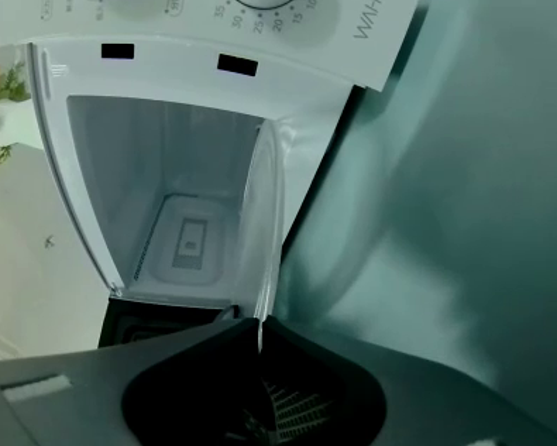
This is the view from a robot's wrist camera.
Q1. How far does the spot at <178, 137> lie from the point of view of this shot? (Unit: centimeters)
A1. 38.2

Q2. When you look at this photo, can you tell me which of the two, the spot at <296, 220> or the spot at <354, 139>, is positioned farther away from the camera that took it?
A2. spot at <296, 220>

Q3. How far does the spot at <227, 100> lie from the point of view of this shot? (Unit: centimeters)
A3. 12.7

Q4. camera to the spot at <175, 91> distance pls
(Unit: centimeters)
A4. 11.7

